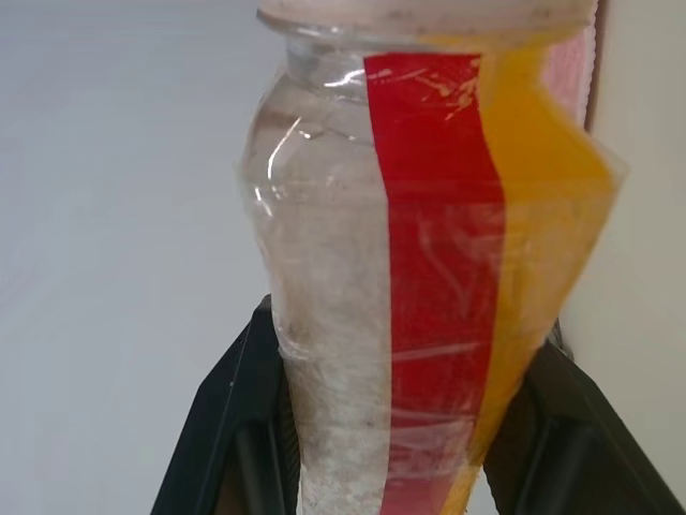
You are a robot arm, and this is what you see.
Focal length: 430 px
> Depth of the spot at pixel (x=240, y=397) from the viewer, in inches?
Somewhere near 2.4 in.
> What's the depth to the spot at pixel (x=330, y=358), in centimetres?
Roughly 6.4 cm.
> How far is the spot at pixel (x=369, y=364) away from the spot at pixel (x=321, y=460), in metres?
Estimated: 0.023 m.
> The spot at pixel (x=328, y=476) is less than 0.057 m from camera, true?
Nope
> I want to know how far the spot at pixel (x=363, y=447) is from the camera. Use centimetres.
Somewhere near 6.9 cm.
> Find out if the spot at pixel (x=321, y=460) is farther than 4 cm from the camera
Yep
